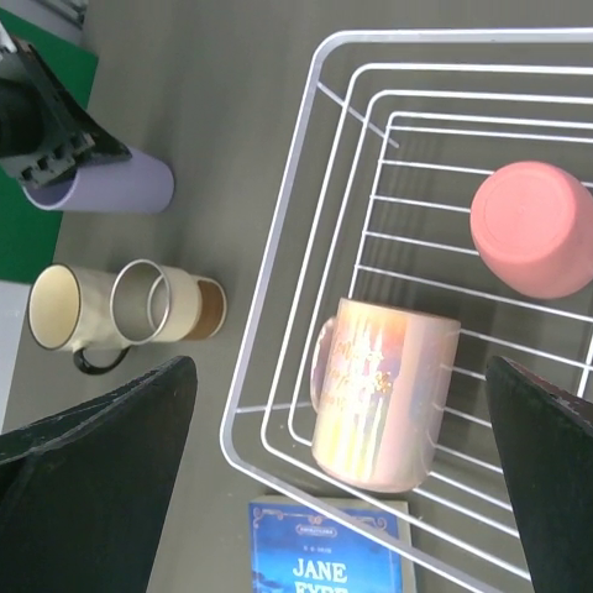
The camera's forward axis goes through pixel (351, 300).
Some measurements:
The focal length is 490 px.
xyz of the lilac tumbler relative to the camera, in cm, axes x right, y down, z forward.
-21.7, -11.7, 48.4
